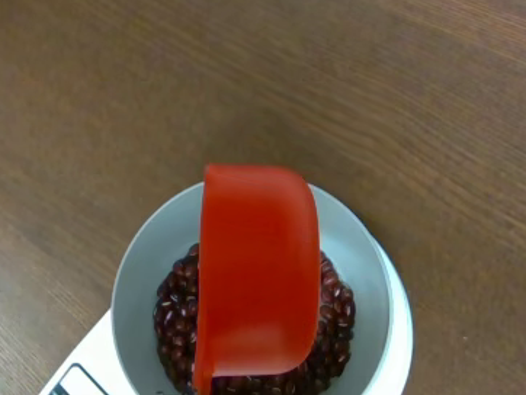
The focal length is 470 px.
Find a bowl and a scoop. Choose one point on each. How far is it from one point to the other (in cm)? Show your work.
Bowl: at (169, 234), depth ≈ 23.2 cm
Scoop: at (259, 222), depth ≈ 10.8 cm
Difference in the image plane ≈ 3.0 cm
Depth difference = 23.2 - 10.8 = 12.4 cm
Distance = sqrt(difference in the image plane^2 + depth difference^2) = sqrt(3.0^2 + 12.4^2) = 12.8 cm
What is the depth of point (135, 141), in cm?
34.0
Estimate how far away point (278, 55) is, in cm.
33.4
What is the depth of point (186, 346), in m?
0.23
